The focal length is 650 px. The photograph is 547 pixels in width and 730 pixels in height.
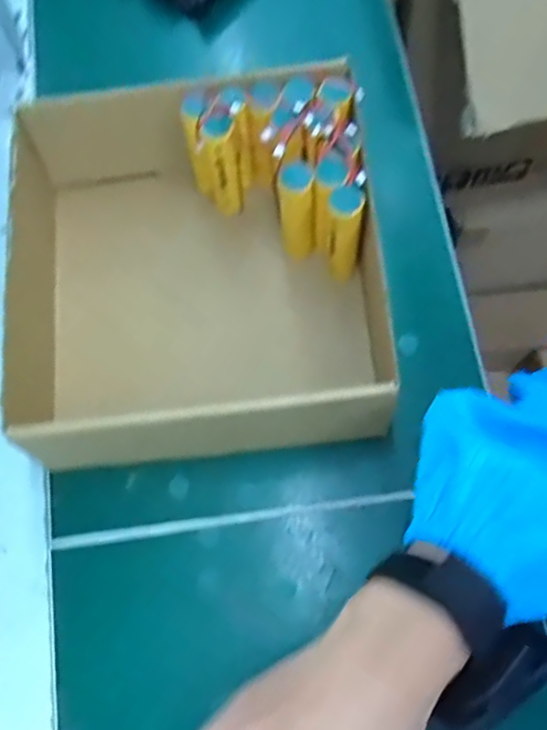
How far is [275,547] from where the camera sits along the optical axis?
40.6 centimetres

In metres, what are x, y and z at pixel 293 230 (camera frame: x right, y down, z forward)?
(0.013, -0.090, 0.479)

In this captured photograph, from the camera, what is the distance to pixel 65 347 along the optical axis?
1.756ft

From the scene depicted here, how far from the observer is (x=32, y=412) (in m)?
0.528

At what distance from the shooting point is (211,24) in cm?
60.6

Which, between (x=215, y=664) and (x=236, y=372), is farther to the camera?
(x=236, y=372)

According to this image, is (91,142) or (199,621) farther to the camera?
(91,142)

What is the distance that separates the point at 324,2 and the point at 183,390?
348mm

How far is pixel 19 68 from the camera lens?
57.4cm

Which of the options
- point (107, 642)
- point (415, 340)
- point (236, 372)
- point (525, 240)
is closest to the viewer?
point (107, 642)

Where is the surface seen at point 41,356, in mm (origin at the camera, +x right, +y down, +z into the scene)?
(-193, -4, 535)

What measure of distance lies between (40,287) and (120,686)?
316 millimetres

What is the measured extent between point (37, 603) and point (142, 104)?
34.3cm

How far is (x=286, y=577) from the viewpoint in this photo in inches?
15.80

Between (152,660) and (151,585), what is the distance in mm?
47

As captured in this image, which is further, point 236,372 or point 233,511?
point 236,372

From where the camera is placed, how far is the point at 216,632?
1.279ft

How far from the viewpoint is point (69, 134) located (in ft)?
1.593

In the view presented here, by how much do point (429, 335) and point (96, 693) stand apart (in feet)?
1.060

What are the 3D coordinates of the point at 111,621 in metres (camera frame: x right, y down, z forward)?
(-0.103, 0.164, 0.386)

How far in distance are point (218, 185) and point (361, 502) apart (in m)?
0.242

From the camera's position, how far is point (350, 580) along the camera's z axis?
0.401 m

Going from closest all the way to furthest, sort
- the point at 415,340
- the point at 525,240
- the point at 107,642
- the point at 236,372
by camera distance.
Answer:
1. the point at 107,642
2. the point at 415,340
3. the point at 236,372
4. the point at 525,240
